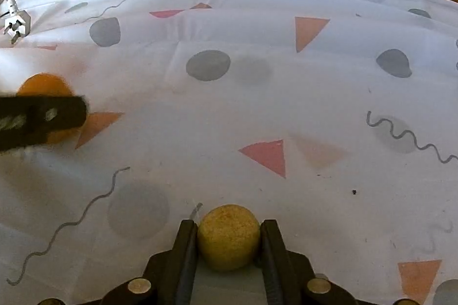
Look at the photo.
Question: Depth check: which is nearer the camera, the patterned cloth or the small yellow fruit at (228, 236)?
a. the patterned cloth
b. the small yellow fruit
Answer: b

Question: How broad is the small yellow fruit at (228, 236)?
a. 2.3 centimetres
b. 5.0 centimetres
Answer: a

